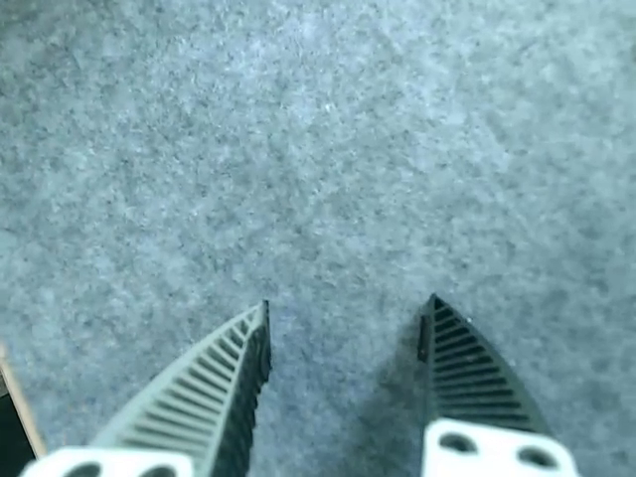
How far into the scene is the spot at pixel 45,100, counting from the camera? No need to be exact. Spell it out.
seventeen centimetres
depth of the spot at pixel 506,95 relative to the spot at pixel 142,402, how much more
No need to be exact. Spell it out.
four centimetres
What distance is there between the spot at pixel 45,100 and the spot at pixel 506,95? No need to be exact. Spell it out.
sixteen centimetres
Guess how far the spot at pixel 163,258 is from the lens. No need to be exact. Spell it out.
sixteen centimetres
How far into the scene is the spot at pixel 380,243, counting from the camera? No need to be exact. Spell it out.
fourteen centimetres
